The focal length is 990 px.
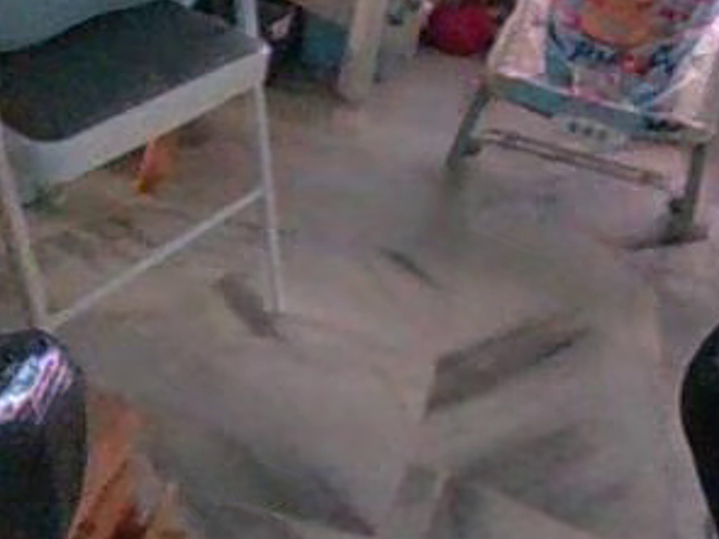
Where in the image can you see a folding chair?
(110,32)

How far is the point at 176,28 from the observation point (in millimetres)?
1136

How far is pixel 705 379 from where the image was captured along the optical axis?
3.95 inches

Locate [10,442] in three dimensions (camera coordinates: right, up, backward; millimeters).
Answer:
(-29, -14, -80)

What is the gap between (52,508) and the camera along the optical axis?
0.292ft

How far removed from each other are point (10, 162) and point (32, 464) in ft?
2.874

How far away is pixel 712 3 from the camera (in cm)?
191.3

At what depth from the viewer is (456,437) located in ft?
4.051

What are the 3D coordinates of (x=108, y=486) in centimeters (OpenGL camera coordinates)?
(-23.2, -20.0, -88.5)

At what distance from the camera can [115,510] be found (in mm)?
916

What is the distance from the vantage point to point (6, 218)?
91.0cm

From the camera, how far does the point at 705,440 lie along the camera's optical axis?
99 millimetres
